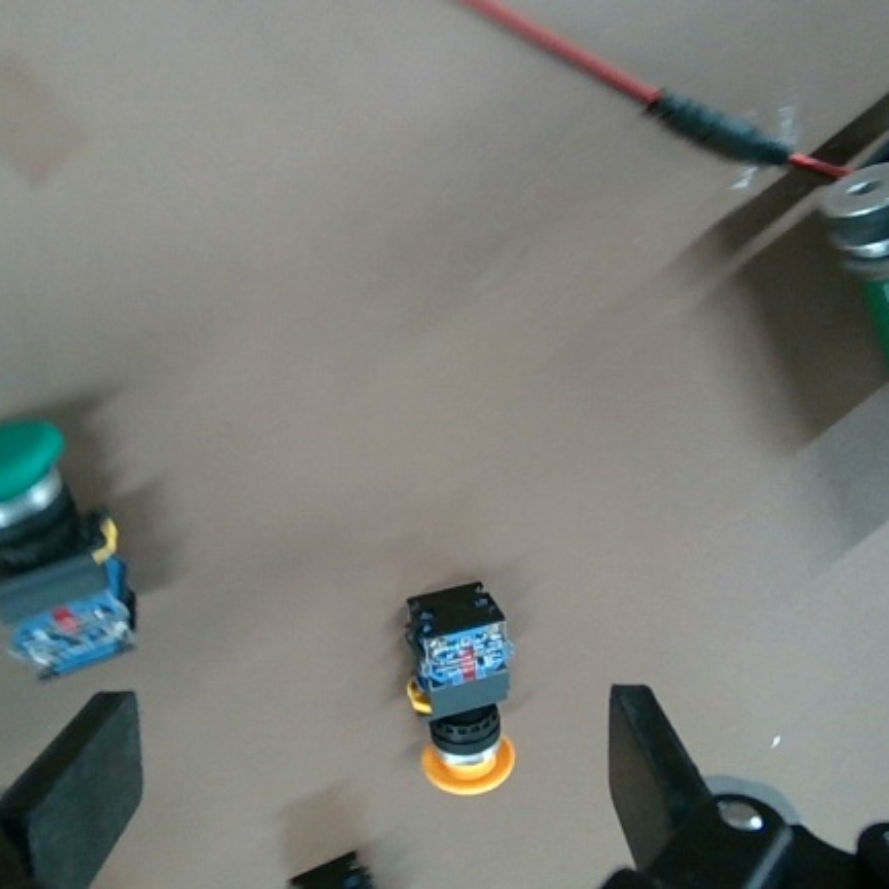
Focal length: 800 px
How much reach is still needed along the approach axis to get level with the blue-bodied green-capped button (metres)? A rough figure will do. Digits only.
0.08
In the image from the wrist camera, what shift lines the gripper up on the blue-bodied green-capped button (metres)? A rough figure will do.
left 0.12, up 0.04
